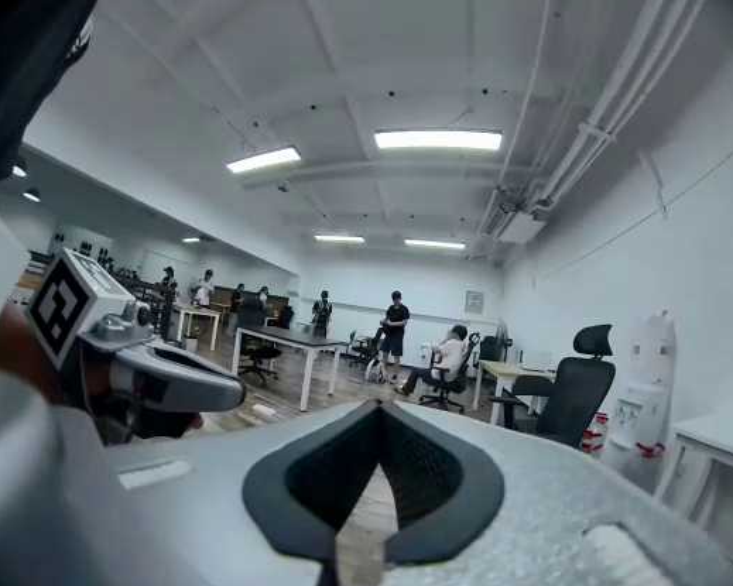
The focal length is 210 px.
What distance is the spot at pixel [547, 381] from the camera at? 143 cm
What distance is the spot at pixel [358, 300] from the camera at? 566 cm
What distance is the spot at pixel [523, 287] from the camera at? 341 cm
What distance is the spot at pixel [449, 213] from the camera at? 382 cm
What distance is the spot at pixel [486, 387] from the camera at? 373 cm
What distance is the spot at pixel [310, 261] from the camera at? 627 cm
What depth would a depth sensor at the camera report for the spot at pixel [422, 338]? 503 cm
